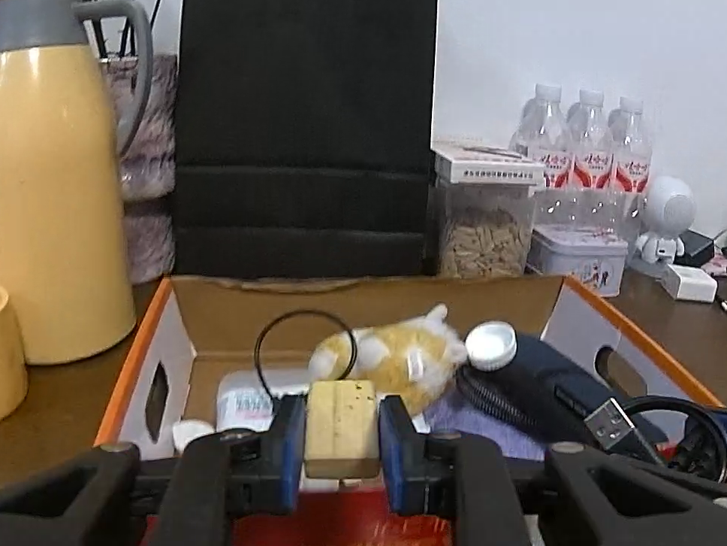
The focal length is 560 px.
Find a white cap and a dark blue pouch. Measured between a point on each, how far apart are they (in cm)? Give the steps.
White cap: at (490, 344), depth ≈ 31.0 cm
Dark blue pouch: at (557, 380), depth ≈ 28.3 cm
Difference across the image ≈ 3.6 cm
Depth difference = 31.0 − 28.3 = 2.7 cm
Straight-line distance = √(difference across the image² + depth difference²) = √(3.6² + 2.7²) = 4.5 cm
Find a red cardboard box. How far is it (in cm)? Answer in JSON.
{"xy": [626, 328], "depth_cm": 35.8}
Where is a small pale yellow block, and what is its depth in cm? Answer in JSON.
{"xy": [340, 426], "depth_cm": 13.1}
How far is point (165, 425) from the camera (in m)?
0.32
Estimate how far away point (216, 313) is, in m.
0.42
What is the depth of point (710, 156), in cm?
67.7
